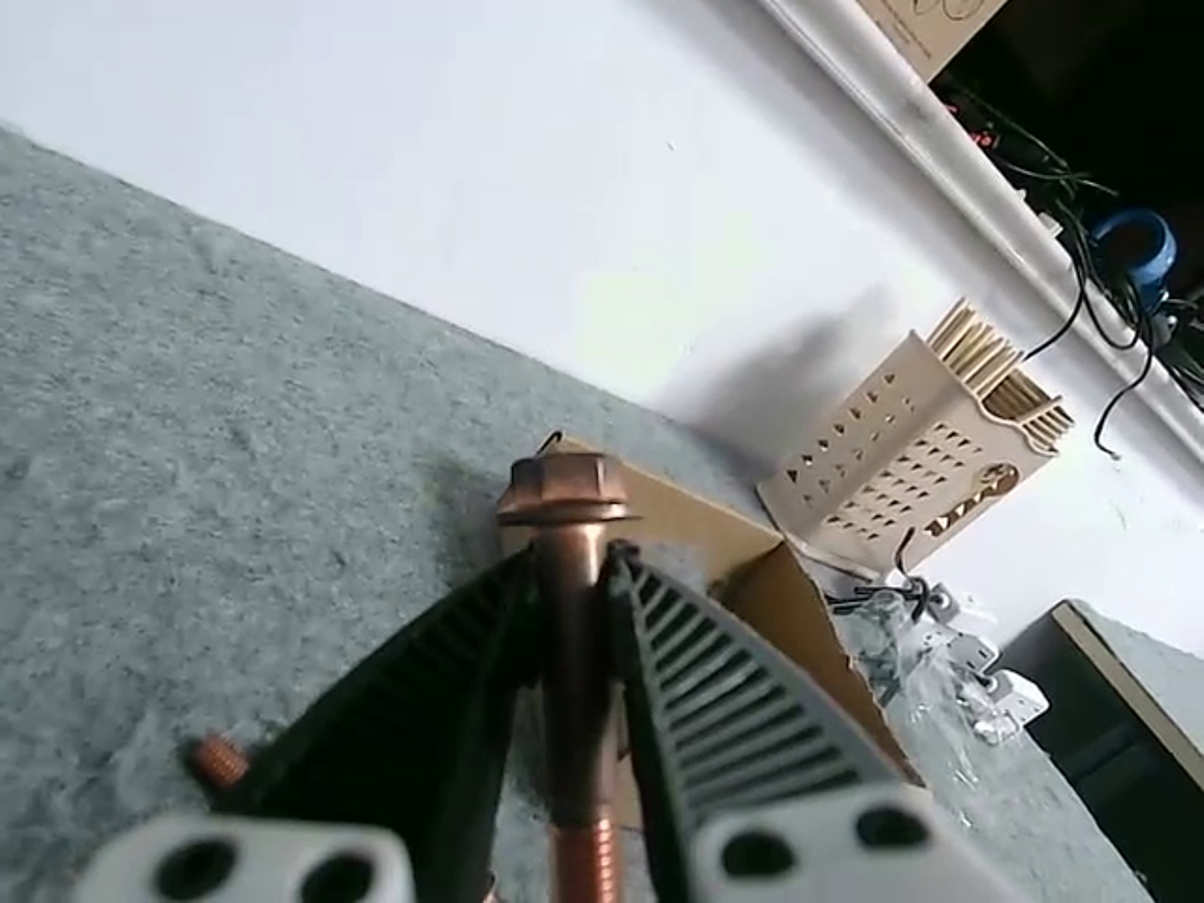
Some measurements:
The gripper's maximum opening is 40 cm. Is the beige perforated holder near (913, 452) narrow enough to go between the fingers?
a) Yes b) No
a
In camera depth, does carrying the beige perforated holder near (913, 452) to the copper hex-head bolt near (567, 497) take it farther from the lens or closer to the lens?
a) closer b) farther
a
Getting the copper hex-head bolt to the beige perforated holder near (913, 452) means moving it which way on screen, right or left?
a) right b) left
a
